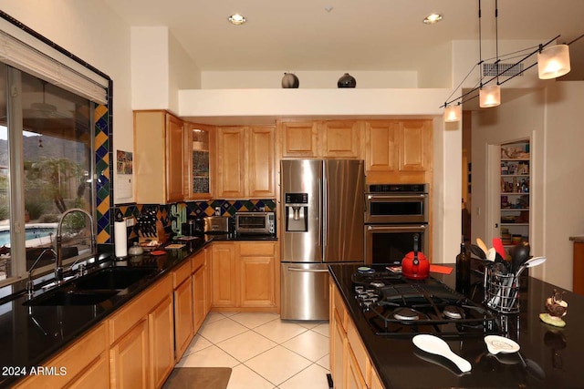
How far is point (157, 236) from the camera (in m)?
3.265
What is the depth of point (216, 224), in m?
3.953
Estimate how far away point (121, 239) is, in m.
2.543
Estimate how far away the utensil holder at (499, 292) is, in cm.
139.9
